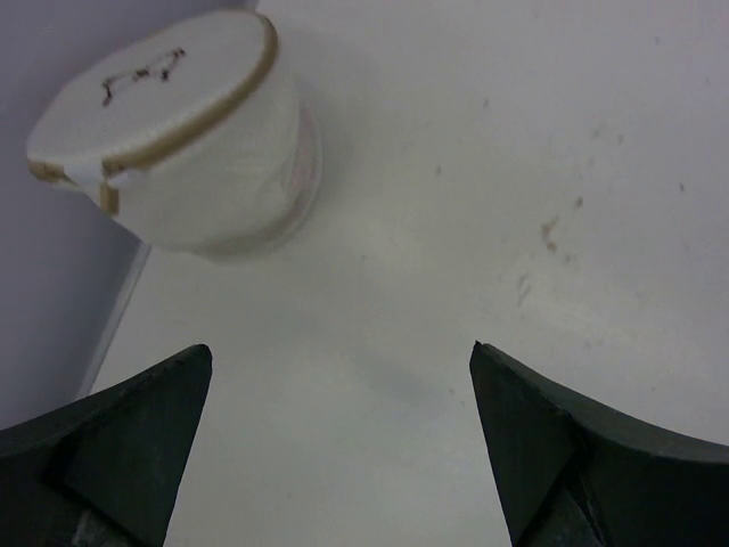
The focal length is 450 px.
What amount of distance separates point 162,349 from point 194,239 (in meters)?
0.146

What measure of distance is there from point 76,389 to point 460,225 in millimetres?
382

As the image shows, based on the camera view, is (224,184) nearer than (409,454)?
Yes

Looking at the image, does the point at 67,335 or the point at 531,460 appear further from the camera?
the point at 67,335

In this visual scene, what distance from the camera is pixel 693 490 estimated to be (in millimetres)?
52

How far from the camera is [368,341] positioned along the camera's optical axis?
0.362 meters

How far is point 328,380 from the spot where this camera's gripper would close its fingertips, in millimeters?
228

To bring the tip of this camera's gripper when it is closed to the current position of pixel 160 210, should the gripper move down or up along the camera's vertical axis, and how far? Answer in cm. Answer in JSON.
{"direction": "up", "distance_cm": 6.4}

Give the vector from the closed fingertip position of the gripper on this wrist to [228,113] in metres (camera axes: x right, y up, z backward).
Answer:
(-0.069, 0.113, -0.090)

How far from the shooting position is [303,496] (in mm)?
367

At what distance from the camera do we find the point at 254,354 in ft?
1.242

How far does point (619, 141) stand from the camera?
0.333 m

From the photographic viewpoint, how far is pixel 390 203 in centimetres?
36.3

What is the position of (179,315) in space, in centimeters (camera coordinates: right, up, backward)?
(-17.1, -3.4, -39.2)

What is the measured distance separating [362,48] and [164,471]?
358 millimetres

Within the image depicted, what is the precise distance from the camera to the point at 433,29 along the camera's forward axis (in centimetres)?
36.1

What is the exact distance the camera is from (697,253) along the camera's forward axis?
32.1cm

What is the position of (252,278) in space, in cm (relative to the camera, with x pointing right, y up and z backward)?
(-10.3, -0.1, -38.2)

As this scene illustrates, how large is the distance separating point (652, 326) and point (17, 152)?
466mm

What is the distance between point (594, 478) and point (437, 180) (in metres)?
0.305

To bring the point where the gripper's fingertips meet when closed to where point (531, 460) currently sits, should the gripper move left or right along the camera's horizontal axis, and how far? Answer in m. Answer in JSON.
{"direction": "right", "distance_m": 0.044}

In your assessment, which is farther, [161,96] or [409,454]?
[409,454]

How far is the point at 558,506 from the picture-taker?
8.6cm

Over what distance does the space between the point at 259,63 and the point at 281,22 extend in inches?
6.98

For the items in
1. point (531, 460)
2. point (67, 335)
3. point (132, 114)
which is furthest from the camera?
point (67, 335)

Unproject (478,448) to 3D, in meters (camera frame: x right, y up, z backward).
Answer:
(0.083, -0.133, -0.343)

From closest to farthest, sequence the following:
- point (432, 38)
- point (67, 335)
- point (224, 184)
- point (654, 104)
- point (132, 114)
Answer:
1. point (132, 114)
2. point (224, 184)
3. point (654, 104)
4. point (432, 38)
5. point (67, 335)
